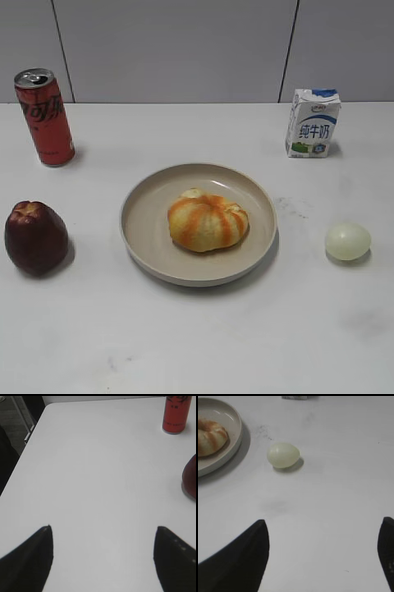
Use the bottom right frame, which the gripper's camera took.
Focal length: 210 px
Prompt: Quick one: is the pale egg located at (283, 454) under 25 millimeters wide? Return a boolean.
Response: False

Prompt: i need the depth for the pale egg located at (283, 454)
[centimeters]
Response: Around 37.8 centimeters.

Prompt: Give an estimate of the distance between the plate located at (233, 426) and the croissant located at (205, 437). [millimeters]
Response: Around 82 millimeters.

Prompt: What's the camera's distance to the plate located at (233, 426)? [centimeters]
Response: Around 46.2 centimeters.

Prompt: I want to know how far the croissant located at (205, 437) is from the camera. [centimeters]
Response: Around 39.5 centimeters.

